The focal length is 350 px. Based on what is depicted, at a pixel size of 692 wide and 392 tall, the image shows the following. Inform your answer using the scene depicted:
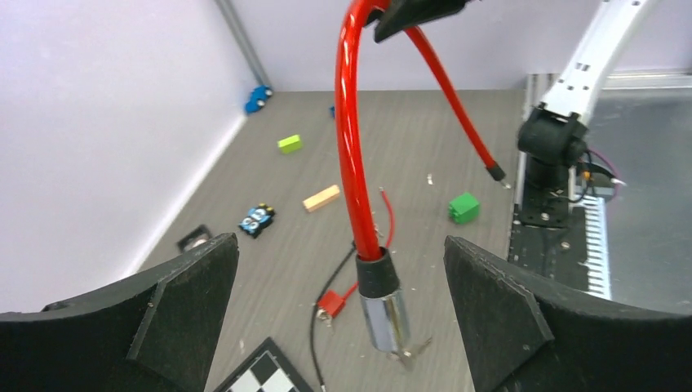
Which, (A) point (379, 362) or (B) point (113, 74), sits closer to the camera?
(A) point (379, 362)

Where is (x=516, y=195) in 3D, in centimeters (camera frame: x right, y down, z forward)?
(29.6, -0.3, 61.2)

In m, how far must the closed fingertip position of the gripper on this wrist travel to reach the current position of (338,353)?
0.431

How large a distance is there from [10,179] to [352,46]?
66.3 cm

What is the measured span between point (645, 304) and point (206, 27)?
3.343 ft

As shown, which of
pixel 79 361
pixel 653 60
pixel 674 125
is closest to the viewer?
pixel 79 361

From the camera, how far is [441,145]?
733mm

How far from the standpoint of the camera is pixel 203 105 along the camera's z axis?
89.3cm

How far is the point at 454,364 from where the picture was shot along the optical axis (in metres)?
0.474

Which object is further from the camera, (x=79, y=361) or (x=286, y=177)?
(x=286, y=177)

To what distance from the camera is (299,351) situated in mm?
540

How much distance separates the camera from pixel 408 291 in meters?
0.556

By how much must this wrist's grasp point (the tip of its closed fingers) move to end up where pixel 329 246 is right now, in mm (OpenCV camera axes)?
(-28, 72, 500)

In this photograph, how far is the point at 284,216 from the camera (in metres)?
0.728

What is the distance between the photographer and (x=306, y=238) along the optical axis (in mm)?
676

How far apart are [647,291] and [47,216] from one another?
94.1 centimetres

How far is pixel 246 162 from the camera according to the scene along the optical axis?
874mm

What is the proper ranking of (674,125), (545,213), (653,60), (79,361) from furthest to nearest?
(653,60)
(674,125)
(545,213)
(79,361)

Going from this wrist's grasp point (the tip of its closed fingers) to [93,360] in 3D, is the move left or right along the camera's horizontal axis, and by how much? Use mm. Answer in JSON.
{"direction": "left", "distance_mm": 43}

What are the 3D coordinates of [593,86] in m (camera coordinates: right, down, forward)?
(0.334, -0.150, 0.471)

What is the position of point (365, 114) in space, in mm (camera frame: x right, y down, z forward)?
(49, -203, 867)

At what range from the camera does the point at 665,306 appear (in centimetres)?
44.8

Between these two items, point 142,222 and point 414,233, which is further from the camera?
point 142,222

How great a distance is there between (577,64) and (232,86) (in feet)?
2.669

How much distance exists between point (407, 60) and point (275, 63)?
1.262 feet

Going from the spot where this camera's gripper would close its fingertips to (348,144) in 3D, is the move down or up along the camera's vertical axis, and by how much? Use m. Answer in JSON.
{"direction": "up", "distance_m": 0.044}

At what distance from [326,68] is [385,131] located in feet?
0.944
